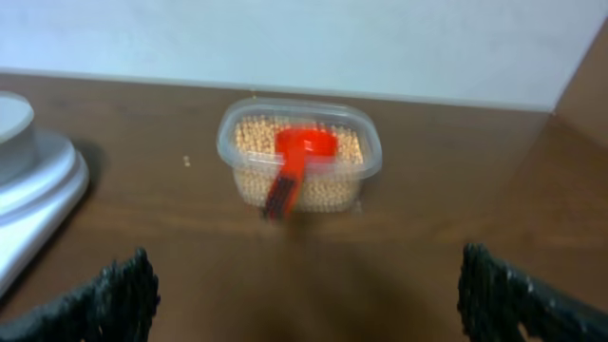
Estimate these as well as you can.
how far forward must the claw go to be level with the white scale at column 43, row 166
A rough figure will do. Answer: 19 centimeters forward.
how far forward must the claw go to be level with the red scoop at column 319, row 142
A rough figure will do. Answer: 23 centimeters forward.
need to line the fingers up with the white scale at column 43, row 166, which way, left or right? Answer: Left, that's it.
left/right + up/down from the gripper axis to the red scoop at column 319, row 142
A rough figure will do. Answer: Go 2 centimeters right and 3 centimeters down.
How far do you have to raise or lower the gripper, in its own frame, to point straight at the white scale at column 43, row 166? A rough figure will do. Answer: It's 5 centimeters down.
